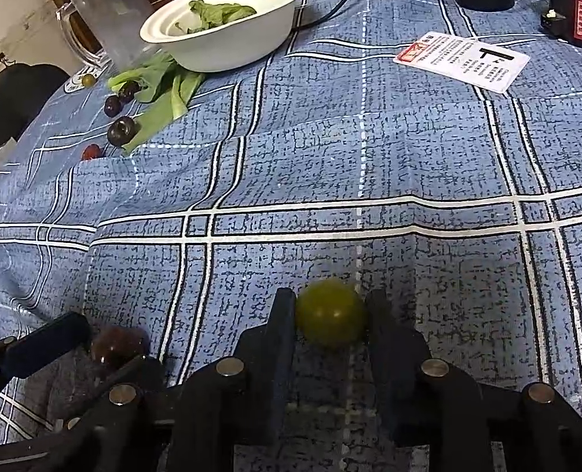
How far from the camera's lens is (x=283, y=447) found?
11.1 cm

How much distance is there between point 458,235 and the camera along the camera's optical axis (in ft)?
0.431

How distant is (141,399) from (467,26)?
29.7 centimetres

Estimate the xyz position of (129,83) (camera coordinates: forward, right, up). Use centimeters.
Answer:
(33.4, -18.0, 16.1)

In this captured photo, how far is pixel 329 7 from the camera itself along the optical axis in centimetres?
29.8

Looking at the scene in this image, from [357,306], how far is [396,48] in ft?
0.649

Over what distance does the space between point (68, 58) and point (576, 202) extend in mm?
1853

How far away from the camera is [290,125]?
0.210 metres

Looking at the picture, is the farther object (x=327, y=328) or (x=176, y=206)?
(x=176, y=206)

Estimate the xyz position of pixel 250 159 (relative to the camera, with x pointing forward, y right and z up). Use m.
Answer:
(0.201, -0.024, 0.043)

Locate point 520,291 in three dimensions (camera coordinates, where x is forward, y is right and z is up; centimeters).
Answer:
(10.9, 8.3, -2.2)

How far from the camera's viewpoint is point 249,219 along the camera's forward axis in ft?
0.565

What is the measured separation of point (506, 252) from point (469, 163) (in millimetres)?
49

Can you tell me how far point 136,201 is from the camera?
0.707 ft

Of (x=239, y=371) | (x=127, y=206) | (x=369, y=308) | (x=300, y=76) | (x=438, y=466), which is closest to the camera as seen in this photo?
(x=438, y=466)

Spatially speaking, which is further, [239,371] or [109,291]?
[109,291]

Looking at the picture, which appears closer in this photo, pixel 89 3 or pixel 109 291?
pixel 109 291

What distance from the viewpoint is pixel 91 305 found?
0.182 metres

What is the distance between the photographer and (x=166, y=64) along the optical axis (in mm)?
318

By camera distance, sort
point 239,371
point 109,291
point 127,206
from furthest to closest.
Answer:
point 127,206 > point 109,291 > point 239,371

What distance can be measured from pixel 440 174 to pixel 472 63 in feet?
0.333

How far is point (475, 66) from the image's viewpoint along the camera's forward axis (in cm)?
18.4

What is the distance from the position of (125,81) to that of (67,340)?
0.317m
